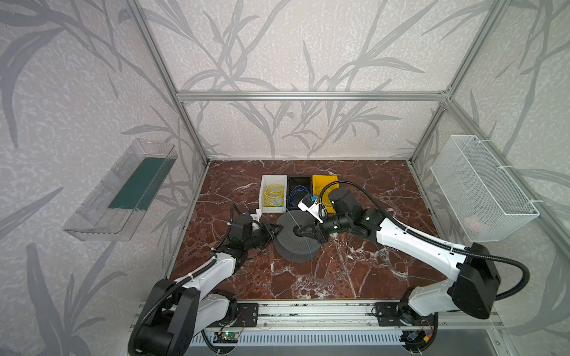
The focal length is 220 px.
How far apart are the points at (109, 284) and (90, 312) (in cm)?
7.8
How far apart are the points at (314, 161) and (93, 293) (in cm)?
100.0
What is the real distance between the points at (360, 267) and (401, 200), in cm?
41.0
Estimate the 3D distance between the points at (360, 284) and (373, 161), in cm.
67.3
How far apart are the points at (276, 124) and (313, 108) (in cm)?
20.1
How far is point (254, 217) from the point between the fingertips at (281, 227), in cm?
11.7
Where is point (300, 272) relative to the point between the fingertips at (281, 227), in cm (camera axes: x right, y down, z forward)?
7.5, 17.1, -1.5
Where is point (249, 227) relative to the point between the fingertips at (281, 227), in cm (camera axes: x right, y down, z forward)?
-8.8, -3.7, -16.7
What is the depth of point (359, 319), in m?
0.747
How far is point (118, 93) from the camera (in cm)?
69.1
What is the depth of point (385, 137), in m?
1.178
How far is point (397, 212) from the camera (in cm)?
102.5
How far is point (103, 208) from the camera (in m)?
0.636
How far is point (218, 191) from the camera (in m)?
1.104
